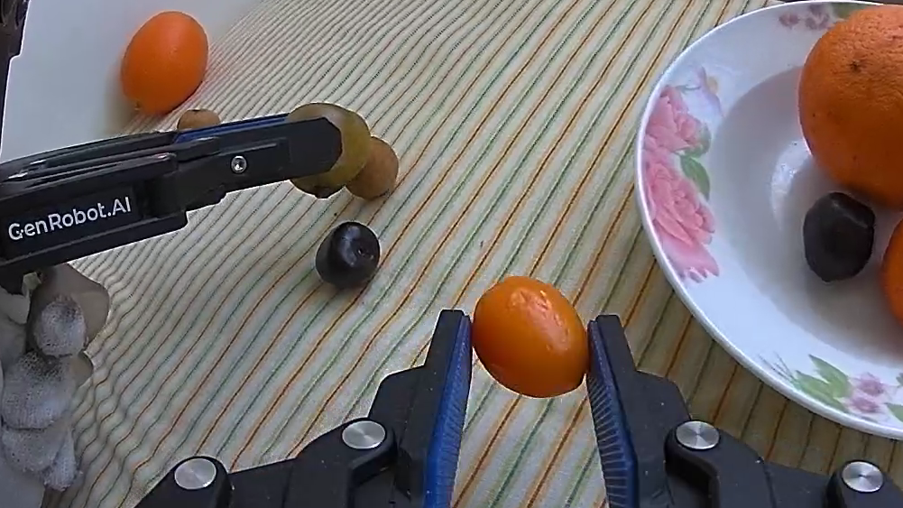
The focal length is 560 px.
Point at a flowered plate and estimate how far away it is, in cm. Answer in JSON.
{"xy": [726, 175], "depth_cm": 17.4}
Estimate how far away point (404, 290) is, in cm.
19.2
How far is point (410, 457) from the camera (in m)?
0.074
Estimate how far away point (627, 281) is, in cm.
17.5
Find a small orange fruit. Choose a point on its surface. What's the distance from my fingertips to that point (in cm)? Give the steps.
Where the fingertips would meet: pixel (527, 342), depth ≈ 12.9 cm
Small orange fruit: pixel (530, 342), depth ≈ 11.0 cm
Forward = object depth − fingertip depth = 11.0 − 12.9 = -1.9 cm
Right of the fingertips ≈ 0.0 cm
Down from the fingertips ≈ -0.5 cm
Straight-line distance = √(forward² + right² + down²) = √((-1.9)² + 0.0² + (-0.5)²) = 2.0 cm
